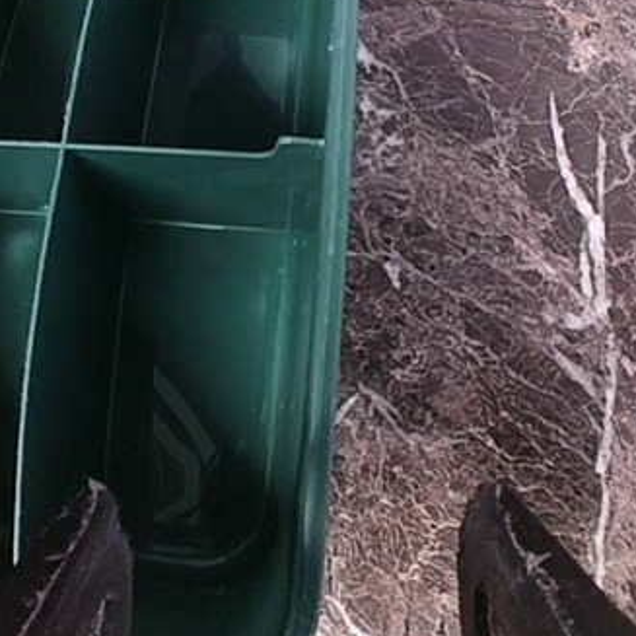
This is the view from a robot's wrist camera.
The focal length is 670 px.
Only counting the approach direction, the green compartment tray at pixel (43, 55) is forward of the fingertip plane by 6 in.
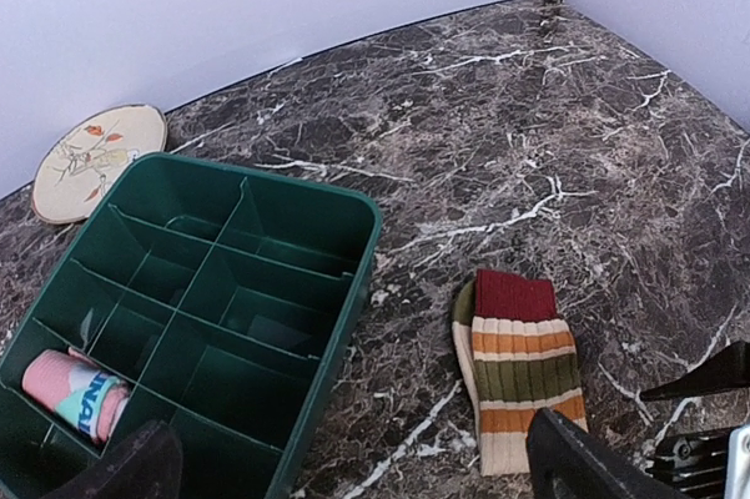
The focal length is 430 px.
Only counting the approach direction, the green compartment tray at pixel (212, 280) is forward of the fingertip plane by 8 in.
